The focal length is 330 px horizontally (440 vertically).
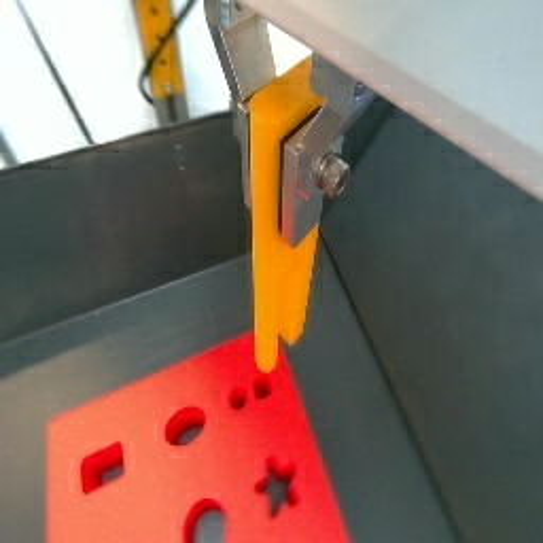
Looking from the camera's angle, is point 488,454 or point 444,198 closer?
point 488,454

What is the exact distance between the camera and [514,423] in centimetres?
29.4

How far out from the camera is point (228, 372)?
332mm

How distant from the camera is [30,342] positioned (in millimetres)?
392

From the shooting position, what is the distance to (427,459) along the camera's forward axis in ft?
1.11

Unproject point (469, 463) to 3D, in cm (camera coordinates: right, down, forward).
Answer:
(19.6, 13.8, 31.3)

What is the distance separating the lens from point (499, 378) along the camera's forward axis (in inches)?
12.03

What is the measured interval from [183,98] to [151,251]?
0.469 ft

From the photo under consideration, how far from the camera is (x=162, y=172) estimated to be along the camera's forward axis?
0.37 meters

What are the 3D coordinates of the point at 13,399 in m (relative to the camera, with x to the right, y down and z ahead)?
(-0.277, 0.106, 0.361)

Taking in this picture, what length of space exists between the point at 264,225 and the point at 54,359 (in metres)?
0.35

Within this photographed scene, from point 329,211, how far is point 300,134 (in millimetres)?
364

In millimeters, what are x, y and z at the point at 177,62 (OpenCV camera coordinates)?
(-97, -173, 363)

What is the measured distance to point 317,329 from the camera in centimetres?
41.2

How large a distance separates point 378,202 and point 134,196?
293 millimetres

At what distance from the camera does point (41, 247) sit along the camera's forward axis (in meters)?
0.36

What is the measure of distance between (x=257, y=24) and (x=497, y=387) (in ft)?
1.07

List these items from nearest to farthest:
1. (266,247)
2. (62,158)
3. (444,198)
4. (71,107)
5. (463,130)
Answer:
(463,130) → (266,247) → (62,158) → (444,198) → (71,107)

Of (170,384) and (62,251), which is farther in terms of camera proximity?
(62,251)

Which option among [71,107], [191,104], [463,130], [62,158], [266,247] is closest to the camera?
[463,130]

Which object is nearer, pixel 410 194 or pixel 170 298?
pixel 410 194

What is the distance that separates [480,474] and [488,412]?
0.04 meters

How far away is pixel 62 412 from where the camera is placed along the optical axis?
1.170ft
